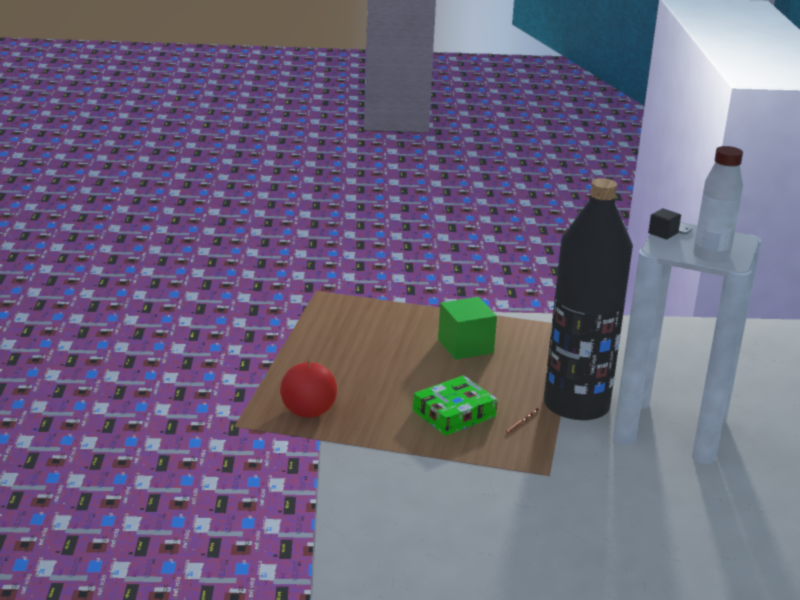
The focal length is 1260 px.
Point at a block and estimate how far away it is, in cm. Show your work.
Position in the image: (467, 328)
Edge pixels: (438, 332), (496, 323)
Span in pixels = √((496 − 438)² + (332 − 323)²) = 59 px
Physical span ≈ 8.6 cm
Distance = focal length × physical span / span in pixels = 1260 × 8.6 / 59 = 183.7 cm
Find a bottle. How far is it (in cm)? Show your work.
Position in the image: (719, 206)
Edge pixels: (710, 261), (730, 146)
Span in pixels = √((730 − 710)² + (261 − 146)²) = 117 px
Physical span ≈ 13.3 cm
Distance = focal length × physical span / span in pixels = 1260 × 13.3 / 117 = 143.2 cm
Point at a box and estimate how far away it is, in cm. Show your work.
Position in the image: (454, 405)
Edge pixels: (421, 417), (489, 393)
Span in pixels = √((489 − 421)² + (417 − 393)²) = 72 px
Physical span ≈ 9.3 cm
Distance = focal length × physical span / span in pixels = 1260 × 9.3 / 72 = 162.8 cm
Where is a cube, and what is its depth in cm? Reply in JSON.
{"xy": [664, 223], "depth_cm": 149.3}
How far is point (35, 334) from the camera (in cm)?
355.6
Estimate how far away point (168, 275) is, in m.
3.91
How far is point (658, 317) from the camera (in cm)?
159.0
